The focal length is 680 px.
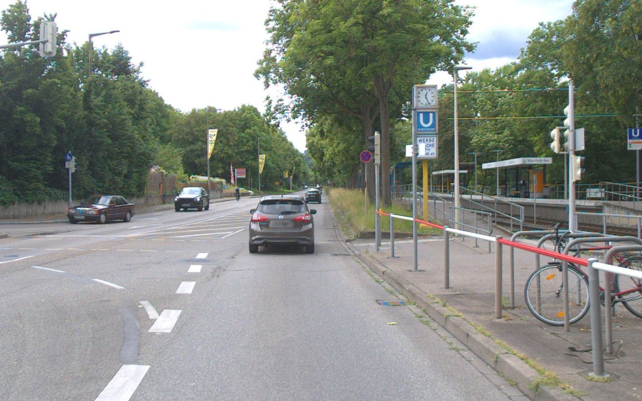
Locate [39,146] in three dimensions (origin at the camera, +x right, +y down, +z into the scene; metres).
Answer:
(-14.52, -2.64, 34.63)

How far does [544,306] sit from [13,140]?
3171cm

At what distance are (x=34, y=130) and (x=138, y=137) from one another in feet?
48.2

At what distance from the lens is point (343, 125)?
46310mm

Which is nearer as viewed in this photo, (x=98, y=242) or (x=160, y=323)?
(x=160, y=323)

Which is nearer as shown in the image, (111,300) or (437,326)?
(437,326)

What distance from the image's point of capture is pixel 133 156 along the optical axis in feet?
161

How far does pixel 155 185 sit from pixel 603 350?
5884 centimetres

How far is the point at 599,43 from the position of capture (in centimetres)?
3719

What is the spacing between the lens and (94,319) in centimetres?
851

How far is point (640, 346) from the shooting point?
6.35 meters

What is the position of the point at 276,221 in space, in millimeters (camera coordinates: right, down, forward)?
(-1131, 507, 17366)

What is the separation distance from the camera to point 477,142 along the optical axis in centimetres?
7786

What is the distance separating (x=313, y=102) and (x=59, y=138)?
14.2 meters

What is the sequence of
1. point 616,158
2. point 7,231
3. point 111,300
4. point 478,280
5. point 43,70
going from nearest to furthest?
point 111,300, point 478,280, point 7,231, point 43,70, point 616,158

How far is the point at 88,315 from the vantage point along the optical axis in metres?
8.67

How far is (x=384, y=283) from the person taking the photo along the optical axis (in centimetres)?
1257

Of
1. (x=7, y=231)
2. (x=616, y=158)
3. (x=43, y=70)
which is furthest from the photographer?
(x=616, y=158)

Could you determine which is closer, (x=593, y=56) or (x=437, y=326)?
(x=437, y=326)

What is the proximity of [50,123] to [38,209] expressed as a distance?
14.4 feet

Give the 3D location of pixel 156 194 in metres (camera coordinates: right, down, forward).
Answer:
(-14.92, -0.55, 61.57)

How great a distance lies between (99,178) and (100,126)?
140 inches

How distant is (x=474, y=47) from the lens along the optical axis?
80.0ft
